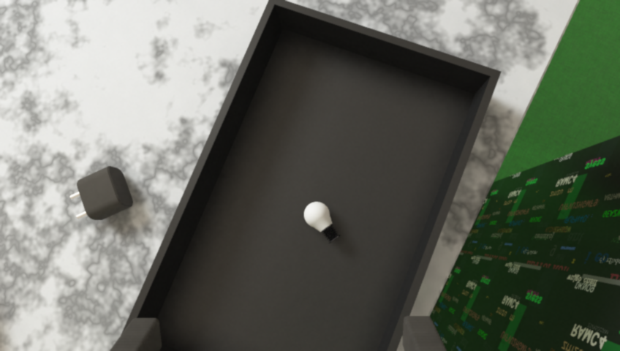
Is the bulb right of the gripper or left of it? Right.
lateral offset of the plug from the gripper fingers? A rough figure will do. Left by 17cm.
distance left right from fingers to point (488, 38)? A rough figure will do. Right by 16cm.
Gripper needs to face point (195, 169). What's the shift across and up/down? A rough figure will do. Left by 8cm; up by 0cm.
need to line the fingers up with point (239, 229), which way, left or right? Left.
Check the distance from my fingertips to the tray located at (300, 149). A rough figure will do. 25cm.
